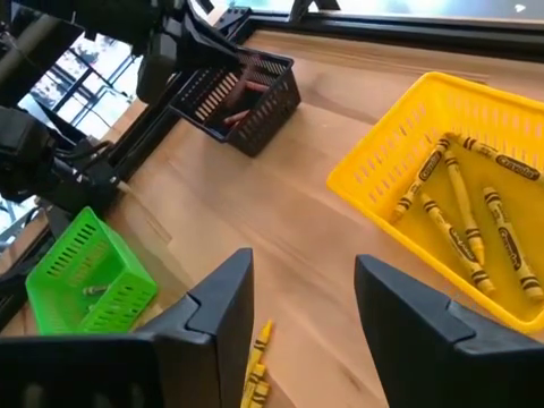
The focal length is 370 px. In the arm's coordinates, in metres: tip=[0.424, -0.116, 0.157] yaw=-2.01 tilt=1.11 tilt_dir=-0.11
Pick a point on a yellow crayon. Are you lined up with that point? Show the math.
Yellow crayon: at (479, 278)
Spot straight below the gripper: (442, 375)
Gap right in the image ≈ 0.038 m
Gap up in the image ≈ 0.049 m
Image right, in the arm's axes = (cos(yaw), sin(yaw)) = (cos(-2.01), sin(-2.01)) = (-0.425, -0.905)
Image up, in the arm's axes = (-sin(yaw), cos(yaw)) = (0.905, -0.425)
Move = gap right × image right + gap up × image up = 0.038 × (-0.425, -0.905) + 0.049 × (0.905, -0.425) = (0.028, -0.055) m
Goal = tip + move = (0.424, -0.116) + (0.028, -0.055) = (0.452, -0.171) m
Length of the move = √(0.028² + (-0.055)²) = 0.062 m
Lined up (within 0.02 m)? 0.062 ≥ 0.02, so no
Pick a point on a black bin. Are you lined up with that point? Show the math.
Black bin: at (200, 103)
Spot straight below the gripper: (442, 375)
Gap right in the image ≈ -0.208 m
Gap up in the image ≈ 0.346 m
Image right, in the arm's axes = (cos(yaw), sin(yaw)) = (cos(-2.01), sin(-2.01)) = (-0.425, -0.905)
Image up, in the arm's axes = (-sin(yaw), cos(yaw)) = (0.905, -0.425)
Move = gap right × image right + gap up × image up = -0.208 × (-0.425, -0.905) + 0.346 × (0.905, -0.425) = (0.402, 0.041) m
Goal = tip + move = (0.424, -0.116) + (0.402, 0.041) = (0.826, -0.075) m
Length of the move = √(0.402² + 0.041²) = 0.404 m
Lined up (within 0.02 m)? 0.404 ≥ 0.02, so no
